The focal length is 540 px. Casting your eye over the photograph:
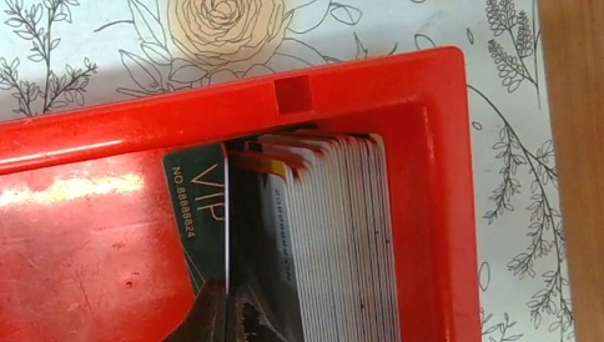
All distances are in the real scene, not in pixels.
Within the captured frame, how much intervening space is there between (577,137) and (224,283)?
130mm

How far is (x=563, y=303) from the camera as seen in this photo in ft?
0.71

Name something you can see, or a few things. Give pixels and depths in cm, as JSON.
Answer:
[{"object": "dark card marked VIP", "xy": [196, 212], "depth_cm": 18.3}, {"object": "bin", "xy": [9, 256], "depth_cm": 17.5}]

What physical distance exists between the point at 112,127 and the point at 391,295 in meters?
0.08

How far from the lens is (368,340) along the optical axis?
14.3 centimetres

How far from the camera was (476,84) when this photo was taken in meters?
0.20

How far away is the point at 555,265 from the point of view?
0.701 feet

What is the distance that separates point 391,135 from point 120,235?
10.2 cm

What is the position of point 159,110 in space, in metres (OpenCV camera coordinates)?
(-0.028, -0.012, 0.104)

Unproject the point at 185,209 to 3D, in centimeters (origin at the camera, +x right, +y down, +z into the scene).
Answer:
(-4.0, 1.3, 18.2)

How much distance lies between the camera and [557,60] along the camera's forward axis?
0.20 meters

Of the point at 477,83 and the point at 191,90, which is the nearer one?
the point at 191,90

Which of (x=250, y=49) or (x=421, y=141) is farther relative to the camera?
(x=250, y=49)

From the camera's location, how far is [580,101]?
187 mm

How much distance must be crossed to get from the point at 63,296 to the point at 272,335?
115 millimetres

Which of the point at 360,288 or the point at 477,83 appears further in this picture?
the point at 477,83

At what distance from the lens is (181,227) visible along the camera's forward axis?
18.3cm

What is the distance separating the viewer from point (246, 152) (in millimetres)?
160
